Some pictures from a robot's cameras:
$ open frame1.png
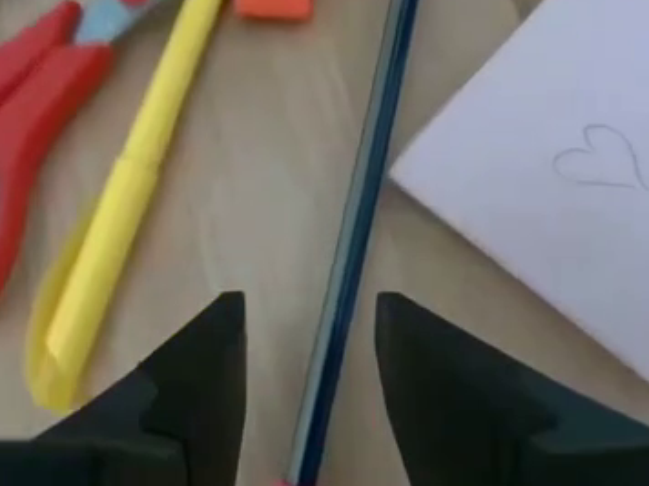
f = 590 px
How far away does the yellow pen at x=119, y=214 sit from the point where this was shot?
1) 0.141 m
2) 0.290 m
1) 0.141 m

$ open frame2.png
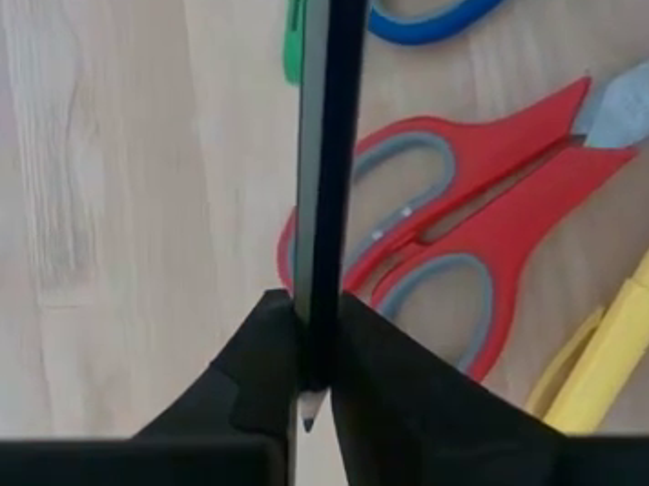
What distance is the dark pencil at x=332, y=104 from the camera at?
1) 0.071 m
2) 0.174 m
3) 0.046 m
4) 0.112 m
1) 0.071 m

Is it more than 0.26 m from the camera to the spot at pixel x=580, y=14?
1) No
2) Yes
1) No

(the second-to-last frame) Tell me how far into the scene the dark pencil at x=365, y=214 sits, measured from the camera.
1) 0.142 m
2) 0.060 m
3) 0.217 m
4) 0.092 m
1) 0.142 m

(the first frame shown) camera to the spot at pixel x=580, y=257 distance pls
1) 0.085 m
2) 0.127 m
2) 0.127 m

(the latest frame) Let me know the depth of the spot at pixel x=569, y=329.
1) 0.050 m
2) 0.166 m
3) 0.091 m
2) 0.166 m

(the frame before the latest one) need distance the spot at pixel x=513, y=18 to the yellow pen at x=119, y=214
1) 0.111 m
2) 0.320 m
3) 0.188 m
1) 0.111 m

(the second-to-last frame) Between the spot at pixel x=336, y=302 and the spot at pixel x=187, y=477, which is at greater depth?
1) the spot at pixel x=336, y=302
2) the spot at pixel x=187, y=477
1) the spot at pixel x=336, y=302

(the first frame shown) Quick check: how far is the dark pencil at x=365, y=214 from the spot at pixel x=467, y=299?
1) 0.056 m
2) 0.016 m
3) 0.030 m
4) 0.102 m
3) 0.030 m

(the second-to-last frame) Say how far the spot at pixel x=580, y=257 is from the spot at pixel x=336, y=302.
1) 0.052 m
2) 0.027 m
1) 0.052 m

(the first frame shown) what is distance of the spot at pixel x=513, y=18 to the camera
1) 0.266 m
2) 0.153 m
2) 0.153 m

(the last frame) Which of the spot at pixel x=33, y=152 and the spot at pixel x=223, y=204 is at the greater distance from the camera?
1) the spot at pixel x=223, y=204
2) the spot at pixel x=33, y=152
2) the spot at pixel x=33, y=152

